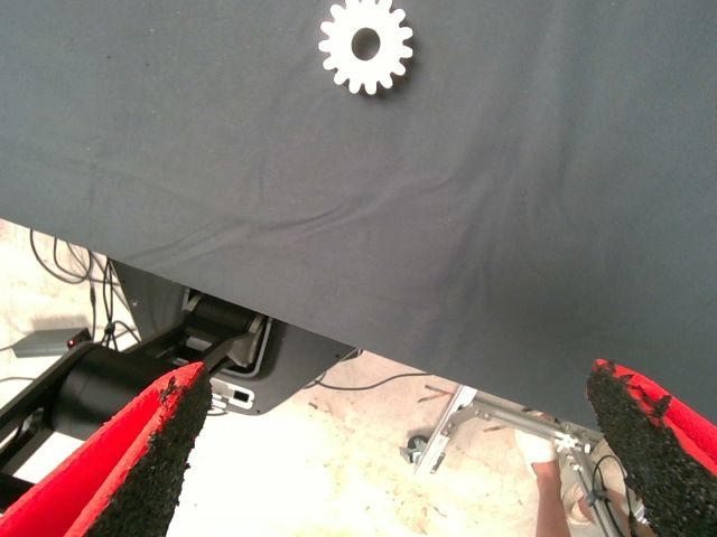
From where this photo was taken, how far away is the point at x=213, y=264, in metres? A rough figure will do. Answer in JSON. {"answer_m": 0.31}
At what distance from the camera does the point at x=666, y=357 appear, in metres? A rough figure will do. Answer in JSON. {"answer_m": 0.31}
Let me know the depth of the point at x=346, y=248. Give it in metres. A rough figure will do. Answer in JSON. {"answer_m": 0.30}
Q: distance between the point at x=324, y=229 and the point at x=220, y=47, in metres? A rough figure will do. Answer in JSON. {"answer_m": 0.13}
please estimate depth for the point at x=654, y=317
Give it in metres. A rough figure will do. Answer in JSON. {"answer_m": 0.30}
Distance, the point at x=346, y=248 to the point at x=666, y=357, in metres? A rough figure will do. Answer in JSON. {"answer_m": 0.24}
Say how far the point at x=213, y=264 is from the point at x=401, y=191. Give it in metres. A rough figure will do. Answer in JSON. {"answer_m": 0.14}
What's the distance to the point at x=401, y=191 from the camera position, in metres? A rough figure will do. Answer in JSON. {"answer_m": 0.28}
